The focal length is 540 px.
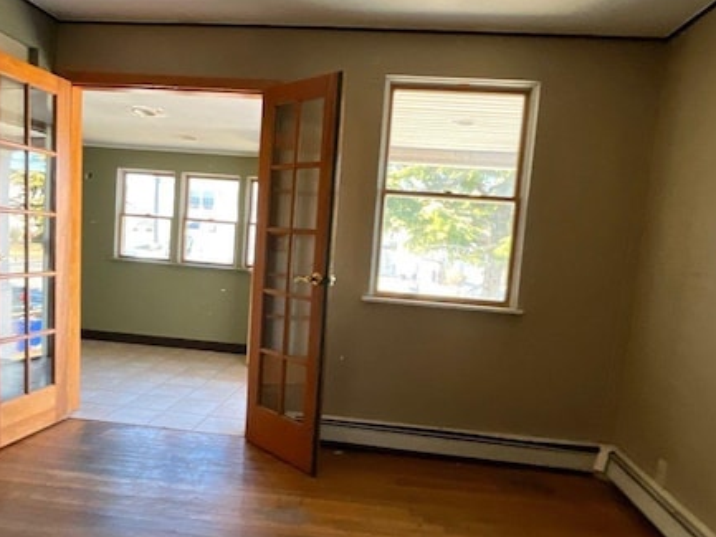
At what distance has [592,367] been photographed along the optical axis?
3147mm

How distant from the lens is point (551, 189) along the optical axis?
10.0ft

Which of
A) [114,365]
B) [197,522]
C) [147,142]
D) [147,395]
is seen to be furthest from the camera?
[147,142]

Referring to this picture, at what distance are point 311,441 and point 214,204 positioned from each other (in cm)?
377

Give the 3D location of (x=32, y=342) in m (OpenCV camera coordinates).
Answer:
(-1.87, 0.43, 2.93)

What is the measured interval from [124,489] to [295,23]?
8.48 feet

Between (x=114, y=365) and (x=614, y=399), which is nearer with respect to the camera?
(x=614, y=399)

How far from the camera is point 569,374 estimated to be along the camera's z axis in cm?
315

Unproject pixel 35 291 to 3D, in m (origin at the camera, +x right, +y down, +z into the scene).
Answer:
(-1.87, 0.13, 2.96)

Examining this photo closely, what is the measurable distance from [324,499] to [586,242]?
195cm

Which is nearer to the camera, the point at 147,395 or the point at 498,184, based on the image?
the point at 498,184

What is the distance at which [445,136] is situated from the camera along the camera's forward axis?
10.3 feet

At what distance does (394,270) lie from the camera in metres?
3.19

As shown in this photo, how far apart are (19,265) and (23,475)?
43.7 inches

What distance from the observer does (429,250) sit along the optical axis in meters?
3.17

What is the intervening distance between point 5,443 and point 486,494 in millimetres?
2543

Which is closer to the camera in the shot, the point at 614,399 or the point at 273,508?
the point at 273,508

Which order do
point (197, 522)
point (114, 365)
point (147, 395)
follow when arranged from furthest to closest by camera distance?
point (114, 365) > point (147, 395) > point (197, 522)

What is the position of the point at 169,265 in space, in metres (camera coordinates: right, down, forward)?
(-2.12, -0.04, 5.84)

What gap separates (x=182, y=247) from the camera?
231 inches

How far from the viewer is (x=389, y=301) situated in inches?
123

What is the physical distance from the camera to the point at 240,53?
9.99ft

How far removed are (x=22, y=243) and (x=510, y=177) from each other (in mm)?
2767
